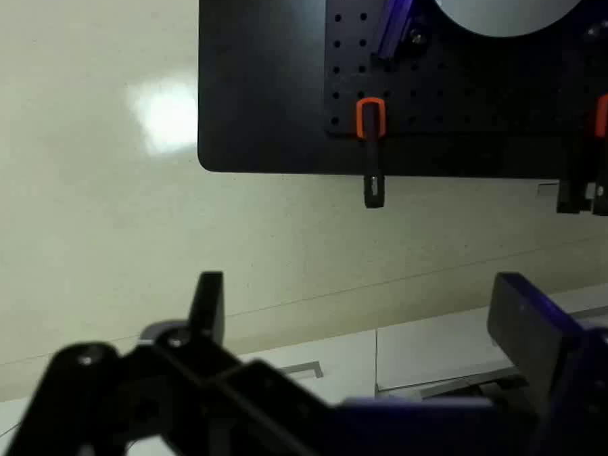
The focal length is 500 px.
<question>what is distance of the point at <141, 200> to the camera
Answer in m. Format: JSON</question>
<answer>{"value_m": 1.44}</answer>
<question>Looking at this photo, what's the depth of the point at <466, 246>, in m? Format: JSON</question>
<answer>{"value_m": 1.31}</answer>
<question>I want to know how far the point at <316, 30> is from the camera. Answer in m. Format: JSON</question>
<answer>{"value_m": 0.72}</answer>
